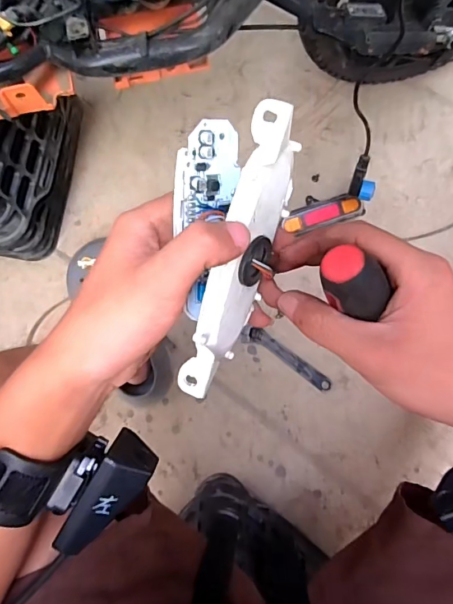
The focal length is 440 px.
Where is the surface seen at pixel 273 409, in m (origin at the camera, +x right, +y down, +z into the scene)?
(0.076, 0.172, 0.714)

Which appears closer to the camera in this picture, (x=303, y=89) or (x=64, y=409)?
(x=64, y=409)

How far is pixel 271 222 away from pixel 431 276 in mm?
87

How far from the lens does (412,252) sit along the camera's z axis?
8.64 inches

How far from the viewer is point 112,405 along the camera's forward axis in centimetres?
71.9

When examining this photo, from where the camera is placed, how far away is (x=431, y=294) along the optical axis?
0.217m

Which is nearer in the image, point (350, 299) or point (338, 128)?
point (350, 299)

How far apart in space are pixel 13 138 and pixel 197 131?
493 mm

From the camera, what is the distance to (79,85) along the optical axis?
782 mm

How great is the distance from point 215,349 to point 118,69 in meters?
0.417

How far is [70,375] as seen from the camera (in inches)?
8.53

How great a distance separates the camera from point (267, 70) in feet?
2.612

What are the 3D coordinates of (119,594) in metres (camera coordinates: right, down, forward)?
(-0.079, 0.215, 0.339)

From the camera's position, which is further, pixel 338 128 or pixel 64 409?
pixel 338 128

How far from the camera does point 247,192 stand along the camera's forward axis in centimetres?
21.5

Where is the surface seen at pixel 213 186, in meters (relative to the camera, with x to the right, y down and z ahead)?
(-0.007, -0.062, 0.230)

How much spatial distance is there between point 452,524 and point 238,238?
0.668 feet

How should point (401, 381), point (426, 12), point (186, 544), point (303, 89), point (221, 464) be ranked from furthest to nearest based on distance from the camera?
point (303, 89), point (221, 464), point (426, 12), point (186, 544), point (401, 381)

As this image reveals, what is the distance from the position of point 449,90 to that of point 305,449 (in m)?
0.691

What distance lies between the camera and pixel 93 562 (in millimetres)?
330

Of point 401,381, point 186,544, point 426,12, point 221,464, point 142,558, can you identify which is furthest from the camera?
point 221,464

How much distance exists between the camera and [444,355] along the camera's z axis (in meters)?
0.212

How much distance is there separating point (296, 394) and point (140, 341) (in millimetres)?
546
